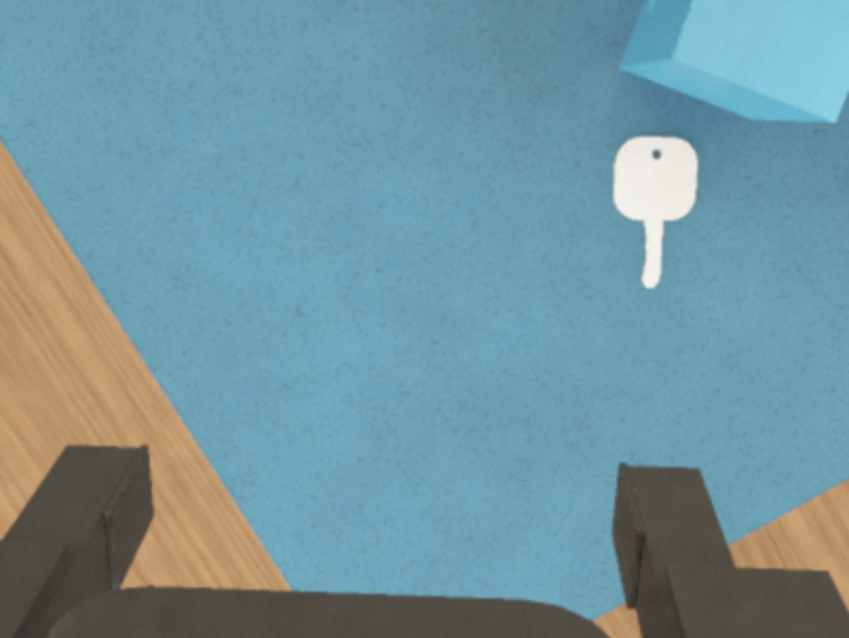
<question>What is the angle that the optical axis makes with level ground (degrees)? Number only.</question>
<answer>79</answer>
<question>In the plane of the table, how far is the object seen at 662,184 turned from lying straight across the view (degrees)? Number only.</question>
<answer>89</answer>
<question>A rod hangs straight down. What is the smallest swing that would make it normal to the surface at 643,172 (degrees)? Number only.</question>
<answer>1</answer>
